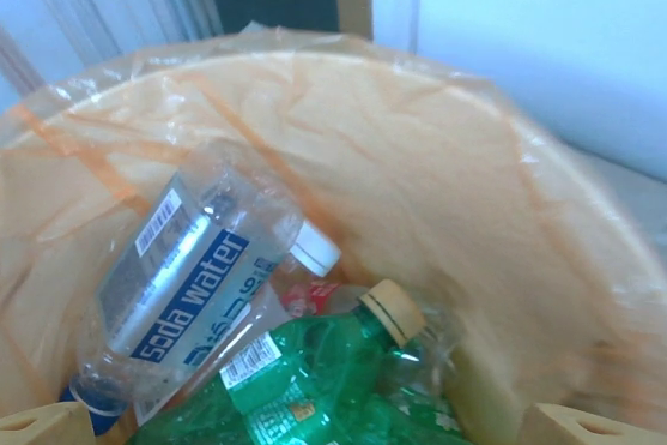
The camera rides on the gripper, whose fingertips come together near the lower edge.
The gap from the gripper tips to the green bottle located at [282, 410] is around 12 cm.
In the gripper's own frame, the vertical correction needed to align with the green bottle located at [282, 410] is 8 cm down.
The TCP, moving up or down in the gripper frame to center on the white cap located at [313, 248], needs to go 4 cm down.
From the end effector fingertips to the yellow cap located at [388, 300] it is 13 cm.
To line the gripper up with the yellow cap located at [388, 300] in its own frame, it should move 4 cm right and 5 cm down.
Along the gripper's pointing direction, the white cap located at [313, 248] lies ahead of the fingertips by 15 cm.
